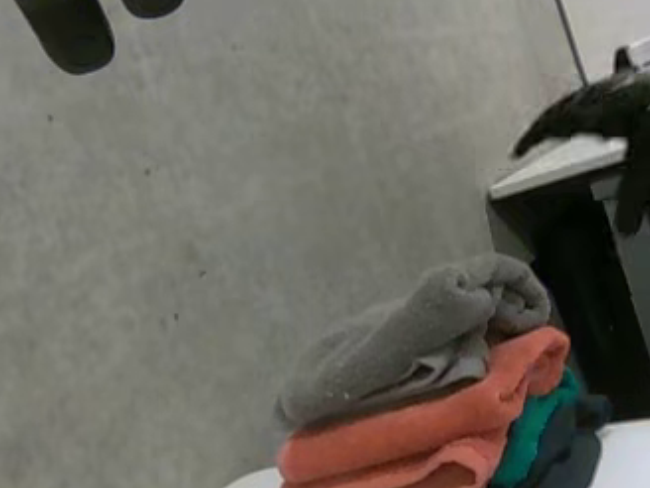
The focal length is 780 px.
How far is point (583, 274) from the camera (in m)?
1.909
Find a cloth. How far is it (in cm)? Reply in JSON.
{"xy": [413, 346], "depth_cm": 57.6}
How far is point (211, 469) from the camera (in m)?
0.916
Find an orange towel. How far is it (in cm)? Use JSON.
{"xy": [448, 479], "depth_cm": 55.5}
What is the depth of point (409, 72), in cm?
159.8
